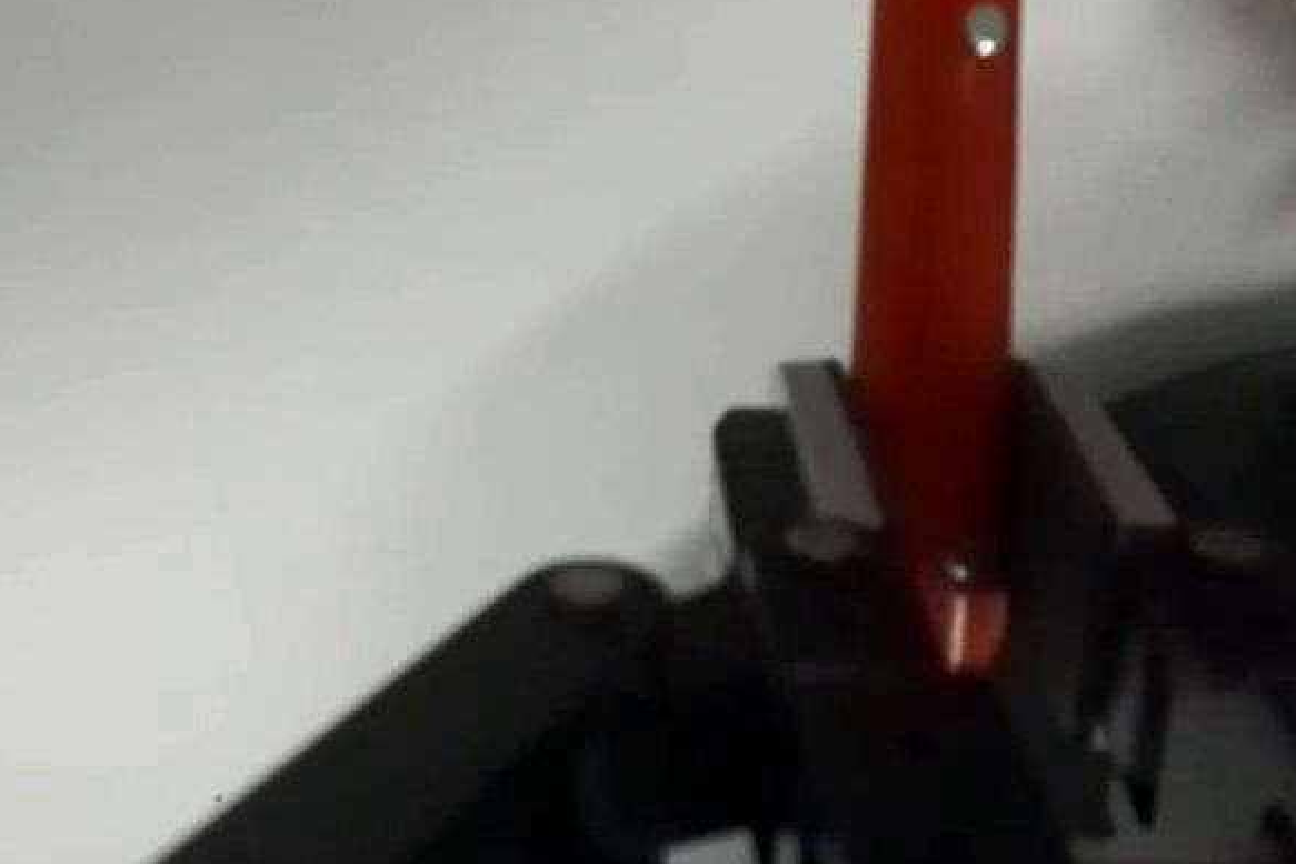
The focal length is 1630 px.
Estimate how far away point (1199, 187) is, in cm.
34.7
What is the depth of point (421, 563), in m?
0.35
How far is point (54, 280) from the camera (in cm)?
29.8
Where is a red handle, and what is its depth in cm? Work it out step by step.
Location: (932, 372)
Opposite edges: (859, 234), (1013, 238)
Apparent size = sqrt((1013 - 859)**2 + (238 - 234)**2) = 154 px
Physical size ~ 1.5 cm
Distance = focal length * physical size / apparent size = 1630 * 1.5 / 154 = 15.9 cm
